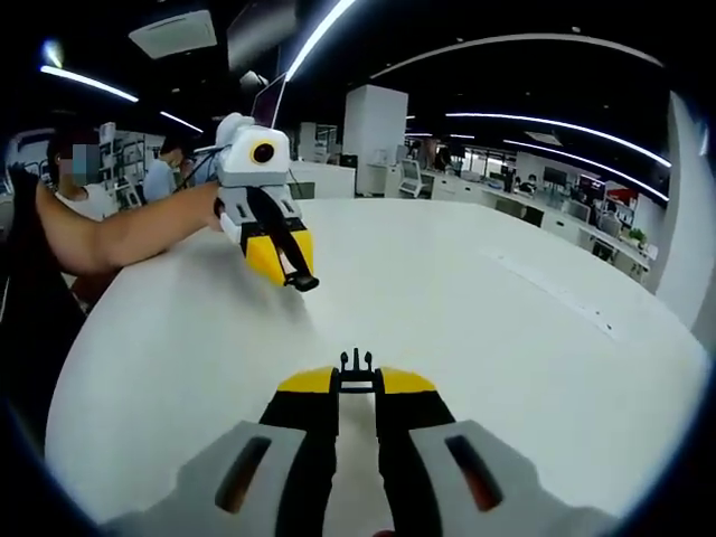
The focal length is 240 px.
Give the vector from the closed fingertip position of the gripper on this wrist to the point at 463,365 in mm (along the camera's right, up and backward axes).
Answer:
(69, -17, -24)

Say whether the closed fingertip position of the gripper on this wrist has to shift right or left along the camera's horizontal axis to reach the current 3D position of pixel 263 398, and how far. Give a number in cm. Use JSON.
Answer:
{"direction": "left", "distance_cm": 6.8}

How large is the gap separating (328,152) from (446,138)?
9.316ft

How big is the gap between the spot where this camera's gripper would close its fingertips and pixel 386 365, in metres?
0.030

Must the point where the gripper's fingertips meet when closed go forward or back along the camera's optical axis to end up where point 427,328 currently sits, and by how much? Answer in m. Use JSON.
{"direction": "forward", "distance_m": 0.063}

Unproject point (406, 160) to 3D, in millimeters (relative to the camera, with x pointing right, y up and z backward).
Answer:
(774, 1646, -3311)

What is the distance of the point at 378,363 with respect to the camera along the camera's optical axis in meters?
0.155

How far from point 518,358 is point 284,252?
0.749ft

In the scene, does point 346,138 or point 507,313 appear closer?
point 507,313

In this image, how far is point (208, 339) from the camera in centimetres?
15.5

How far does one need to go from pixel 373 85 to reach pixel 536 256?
4.992 meters

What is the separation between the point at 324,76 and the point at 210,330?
5.196 meters

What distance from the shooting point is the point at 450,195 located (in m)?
2.641

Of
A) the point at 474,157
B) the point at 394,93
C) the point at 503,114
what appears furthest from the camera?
the point at 474,157

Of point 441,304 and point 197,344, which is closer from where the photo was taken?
point 197,344

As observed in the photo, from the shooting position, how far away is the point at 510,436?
0.093 metres

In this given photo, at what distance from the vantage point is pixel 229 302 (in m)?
0.201

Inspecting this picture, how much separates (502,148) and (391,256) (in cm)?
527.4

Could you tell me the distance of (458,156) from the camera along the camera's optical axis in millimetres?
4074

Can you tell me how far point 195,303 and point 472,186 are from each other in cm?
279.5

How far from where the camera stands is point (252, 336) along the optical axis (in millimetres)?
167

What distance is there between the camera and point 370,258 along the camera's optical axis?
30.9 centimetres

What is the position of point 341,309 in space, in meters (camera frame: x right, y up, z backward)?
(-0.013, -0.037, -0.210)

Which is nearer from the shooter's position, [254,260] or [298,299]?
[254,260]

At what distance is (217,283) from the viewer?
22.8cm

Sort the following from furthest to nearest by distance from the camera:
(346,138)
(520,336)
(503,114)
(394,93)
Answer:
(346,138), (394,93), (503,114), (520,336)

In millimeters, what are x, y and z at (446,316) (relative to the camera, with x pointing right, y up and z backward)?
(85, -45, -207)
